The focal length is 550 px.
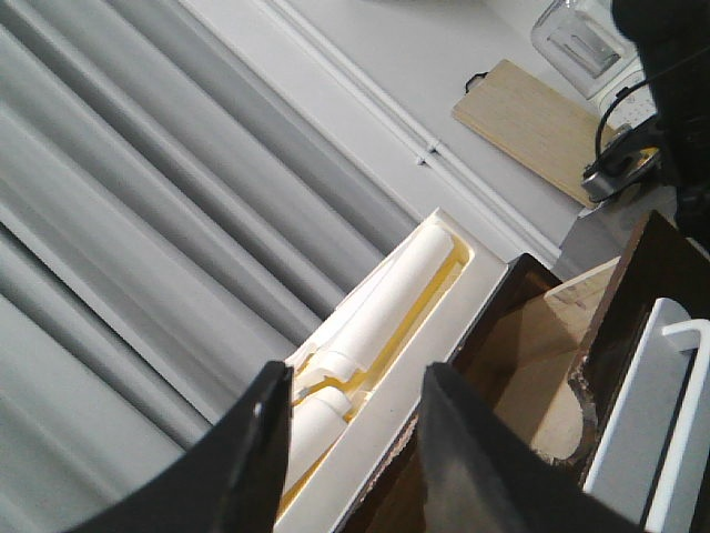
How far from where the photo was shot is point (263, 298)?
36.04 inches

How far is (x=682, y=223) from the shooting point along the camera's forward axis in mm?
439

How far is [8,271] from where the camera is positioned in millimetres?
775

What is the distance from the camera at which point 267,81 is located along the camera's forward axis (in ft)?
3.677

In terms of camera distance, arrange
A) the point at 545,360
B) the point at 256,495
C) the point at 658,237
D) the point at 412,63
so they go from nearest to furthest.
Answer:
the point at 256,495
the point at 658,237
the point at 545,360
the point at 412,63

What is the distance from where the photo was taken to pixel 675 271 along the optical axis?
312 mm

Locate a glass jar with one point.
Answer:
(578, 43)

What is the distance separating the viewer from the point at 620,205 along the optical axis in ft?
3.528

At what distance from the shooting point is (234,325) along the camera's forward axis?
2.822ft

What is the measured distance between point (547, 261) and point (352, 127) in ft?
1.653

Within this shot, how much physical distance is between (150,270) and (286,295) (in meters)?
0.219

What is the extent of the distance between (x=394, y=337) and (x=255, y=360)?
54.5 centimetres

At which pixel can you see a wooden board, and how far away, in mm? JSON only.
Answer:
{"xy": [521, 122], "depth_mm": 1317}

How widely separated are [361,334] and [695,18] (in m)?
0.317

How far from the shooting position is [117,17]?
3.362ft

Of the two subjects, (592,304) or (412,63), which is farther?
(412,63)

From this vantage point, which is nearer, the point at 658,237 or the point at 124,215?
the point at 658,237

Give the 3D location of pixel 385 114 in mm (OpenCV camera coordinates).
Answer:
(64, -279, 1179)

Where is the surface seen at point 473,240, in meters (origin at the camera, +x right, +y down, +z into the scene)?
(0.091, -0.003, 0.424)
